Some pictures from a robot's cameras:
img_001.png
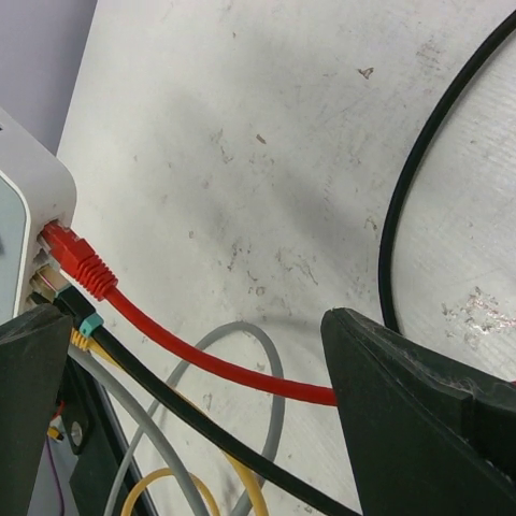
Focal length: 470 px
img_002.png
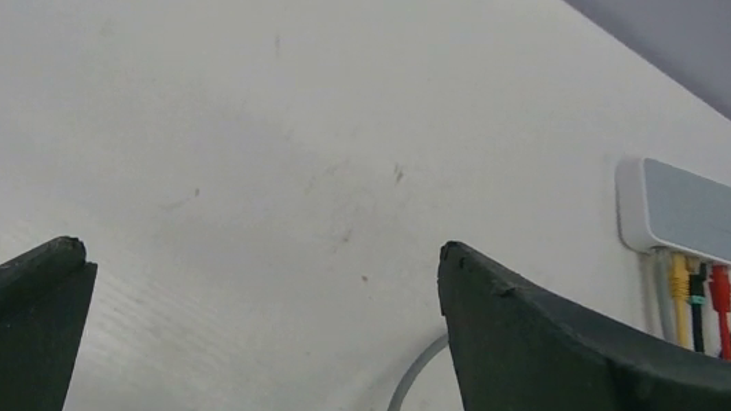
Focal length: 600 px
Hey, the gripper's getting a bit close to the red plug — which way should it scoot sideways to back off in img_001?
right
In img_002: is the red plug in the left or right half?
right
